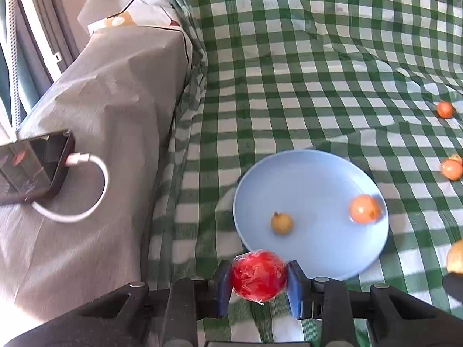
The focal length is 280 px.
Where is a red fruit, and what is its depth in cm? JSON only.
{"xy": [259, 276], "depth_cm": 13.2}
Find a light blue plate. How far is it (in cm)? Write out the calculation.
Location: (314, 186)
Edge pixels: (241, 179), (384, 244)
Size in the image = √((384 − 241)² + (244 − 179)²) = 157 px
Actual size ≈ 20.1 cm
Distance = focal length × actual size ÷ size in the image = 280 × 20.1 ÷ 157 = 35.8 cm
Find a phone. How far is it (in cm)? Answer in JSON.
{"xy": [27, 169], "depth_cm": 18.4}
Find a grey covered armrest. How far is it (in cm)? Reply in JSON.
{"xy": [120, 93], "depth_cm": 29.1}
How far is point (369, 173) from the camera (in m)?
0.40
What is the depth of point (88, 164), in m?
0.21
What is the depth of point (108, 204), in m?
0.22
